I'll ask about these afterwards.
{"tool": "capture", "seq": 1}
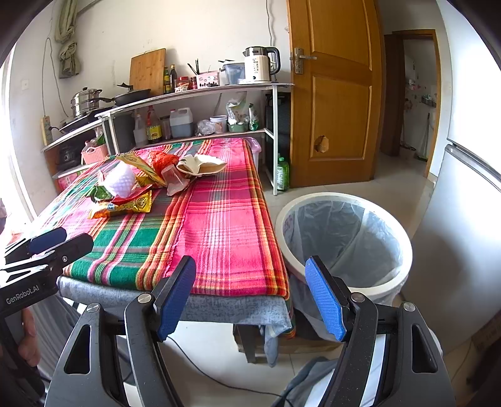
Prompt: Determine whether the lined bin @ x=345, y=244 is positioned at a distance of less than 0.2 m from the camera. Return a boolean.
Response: false

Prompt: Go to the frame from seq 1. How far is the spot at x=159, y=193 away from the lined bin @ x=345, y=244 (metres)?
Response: 0.396

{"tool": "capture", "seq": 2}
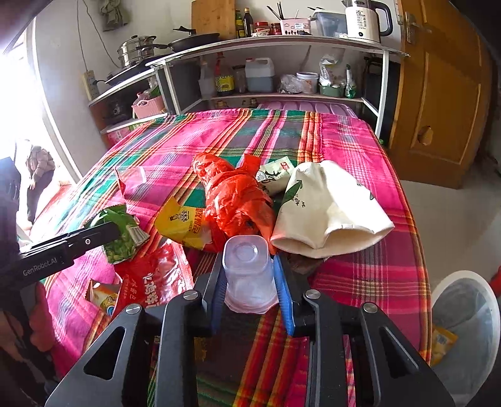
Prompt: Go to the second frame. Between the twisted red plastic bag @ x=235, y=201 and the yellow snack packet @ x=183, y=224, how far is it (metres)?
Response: 0.050

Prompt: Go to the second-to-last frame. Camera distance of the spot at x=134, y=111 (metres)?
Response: 1.143

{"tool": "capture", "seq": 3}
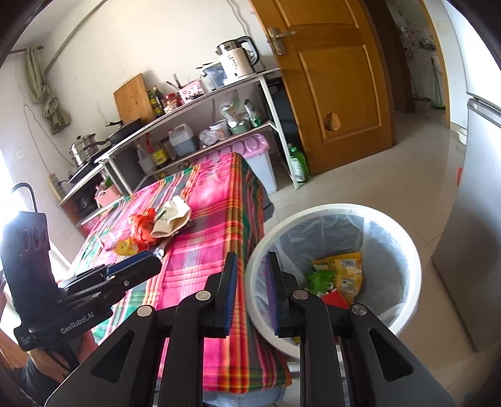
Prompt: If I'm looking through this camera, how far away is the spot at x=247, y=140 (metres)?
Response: 1.247

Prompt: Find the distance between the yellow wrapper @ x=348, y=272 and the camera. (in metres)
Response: 0.313

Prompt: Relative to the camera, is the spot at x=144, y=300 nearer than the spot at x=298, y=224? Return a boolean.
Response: true

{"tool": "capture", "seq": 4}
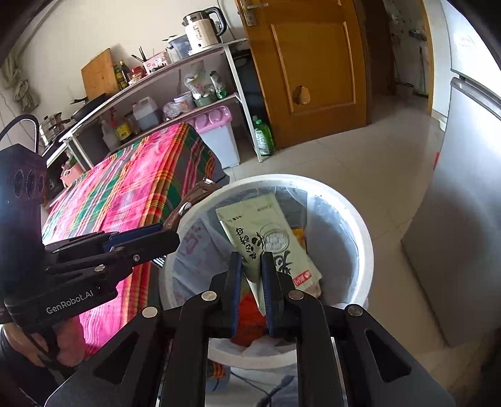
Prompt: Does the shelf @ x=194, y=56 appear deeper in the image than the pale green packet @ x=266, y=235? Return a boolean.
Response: true

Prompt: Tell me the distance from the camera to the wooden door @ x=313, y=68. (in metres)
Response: 0.851

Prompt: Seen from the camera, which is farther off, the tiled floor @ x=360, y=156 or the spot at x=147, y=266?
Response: tiled floor @ x=360, y=156

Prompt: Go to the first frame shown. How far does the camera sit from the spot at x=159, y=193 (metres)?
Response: 0.321

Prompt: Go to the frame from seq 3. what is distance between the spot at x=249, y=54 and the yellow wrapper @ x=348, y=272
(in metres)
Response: 1.028

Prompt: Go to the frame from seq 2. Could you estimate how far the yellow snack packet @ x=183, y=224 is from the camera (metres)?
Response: 0.147

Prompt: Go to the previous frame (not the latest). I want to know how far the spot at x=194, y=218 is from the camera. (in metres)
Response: 0.345

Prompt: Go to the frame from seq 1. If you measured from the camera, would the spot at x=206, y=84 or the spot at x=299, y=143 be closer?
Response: spot at x=206, y=84

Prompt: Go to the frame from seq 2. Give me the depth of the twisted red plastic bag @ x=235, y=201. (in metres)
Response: 0.129

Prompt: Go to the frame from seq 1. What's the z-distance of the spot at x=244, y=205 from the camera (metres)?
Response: 0.272

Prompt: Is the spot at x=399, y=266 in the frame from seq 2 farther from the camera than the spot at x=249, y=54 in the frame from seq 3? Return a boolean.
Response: false

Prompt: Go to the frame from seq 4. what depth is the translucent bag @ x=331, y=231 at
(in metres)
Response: 0.235

